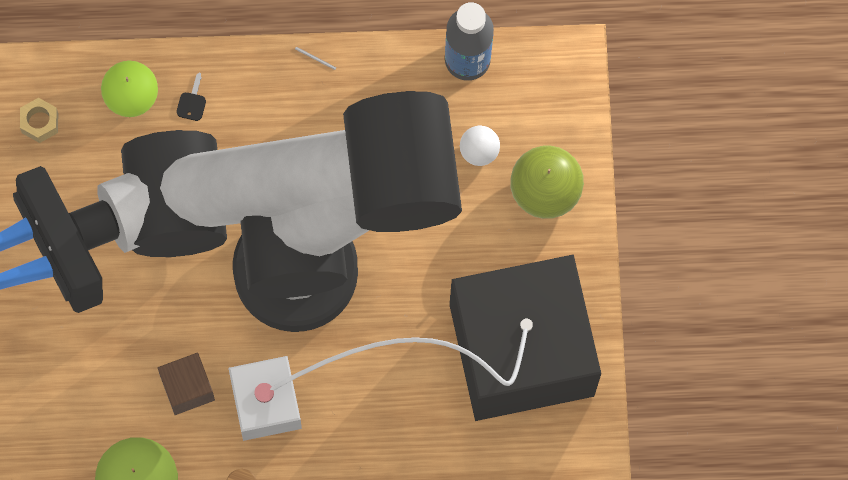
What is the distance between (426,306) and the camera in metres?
3.277

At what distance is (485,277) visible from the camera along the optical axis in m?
3.169

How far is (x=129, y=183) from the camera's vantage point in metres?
3.204

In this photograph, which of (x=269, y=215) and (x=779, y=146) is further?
(x=779, y=146)

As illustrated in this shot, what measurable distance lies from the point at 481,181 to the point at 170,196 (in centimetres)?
34.7

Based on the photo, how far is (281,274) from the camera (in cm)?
307.3

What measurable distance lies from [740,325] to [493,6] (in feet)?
1.735

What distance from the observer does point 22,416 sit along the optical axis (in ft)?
10.632

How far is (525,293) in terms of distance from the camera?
316.5cm

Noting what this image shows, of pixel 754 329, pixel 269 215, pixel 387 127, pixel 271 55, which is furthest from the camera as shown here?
pixel 754 329

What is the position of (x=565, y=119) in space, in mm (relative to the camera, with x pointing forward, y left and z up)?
(3333, -151, 129)

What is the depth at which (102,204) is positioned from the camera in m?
3.208

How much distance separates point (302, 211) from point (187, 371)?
0.890ft

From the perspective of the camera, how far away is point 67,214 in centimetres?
319.4

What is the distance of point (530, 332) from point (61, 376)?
49.9cm

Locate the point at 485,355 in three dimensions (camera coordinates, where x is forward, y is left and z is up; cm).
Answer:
(314.8, -6.2, -11.7)

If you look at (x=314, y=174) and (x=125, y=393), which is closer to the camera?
(x=314, y=174)
